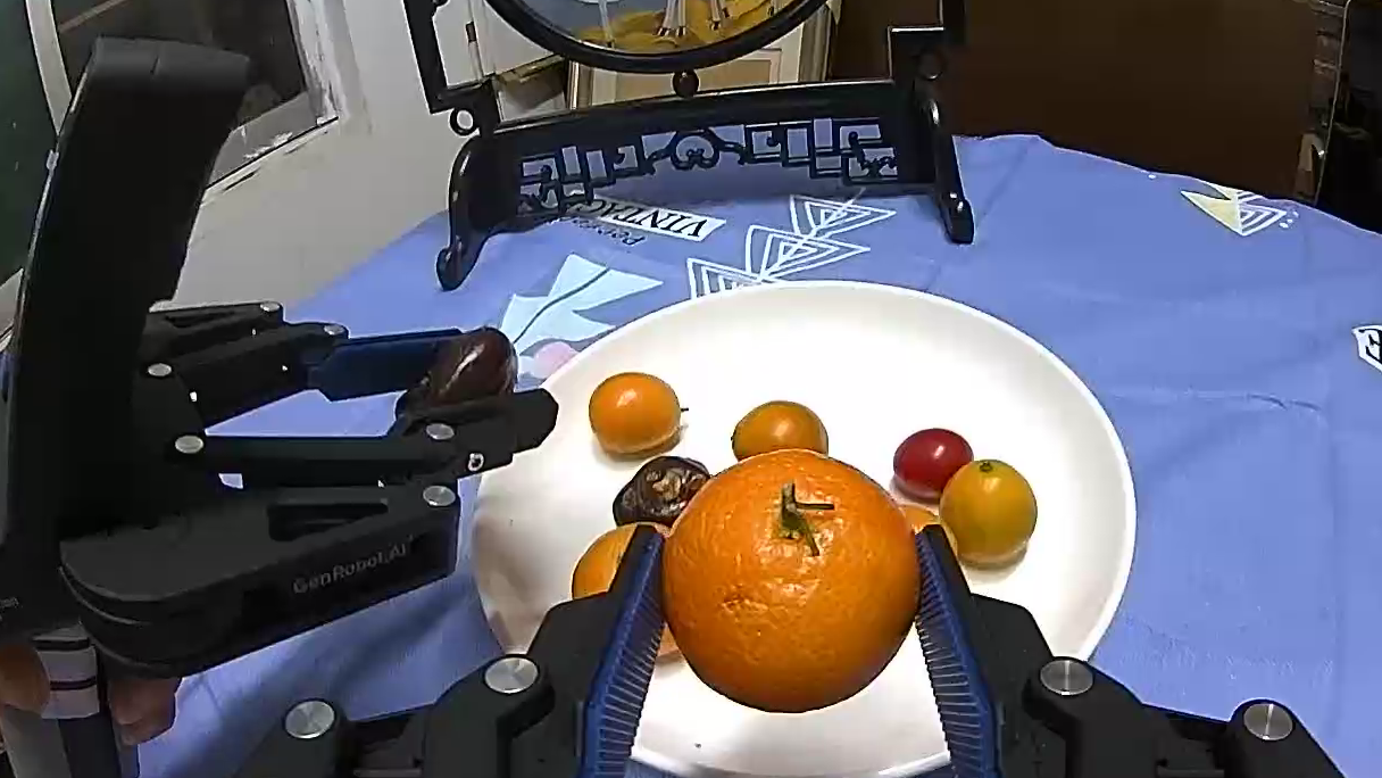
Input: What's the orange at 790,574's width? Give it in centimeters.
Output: 4.0 centimeters
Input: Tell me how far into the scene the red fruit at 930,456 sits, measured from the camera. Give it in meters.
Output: 0.265 meters
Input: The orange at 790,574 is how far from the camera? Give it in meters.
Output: 0.098 meters
